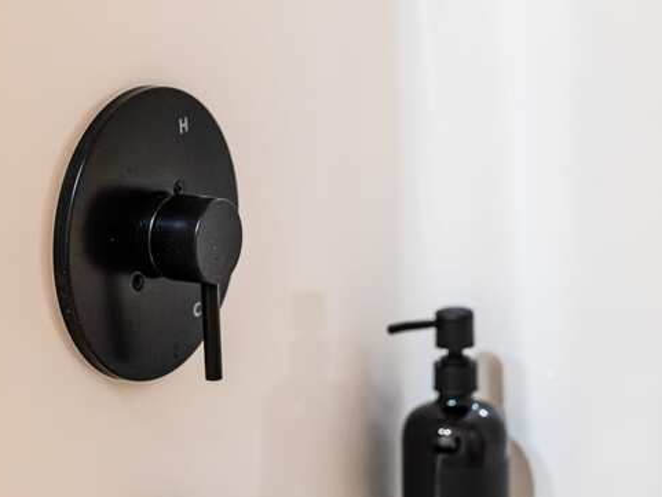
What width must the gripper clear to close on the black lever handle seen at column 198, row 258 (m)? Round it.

0.05m.

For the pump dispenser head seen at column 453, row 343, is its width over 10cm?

No.

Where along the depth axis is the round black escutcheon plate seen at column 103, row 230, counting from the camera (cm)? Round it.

83cm.

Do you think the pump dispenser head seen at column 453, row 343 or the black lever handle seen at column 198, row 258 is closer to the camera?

The black lever handle.

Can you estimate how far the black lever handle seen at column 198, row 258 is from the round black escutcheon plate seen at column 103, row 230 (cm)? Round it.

6cm.

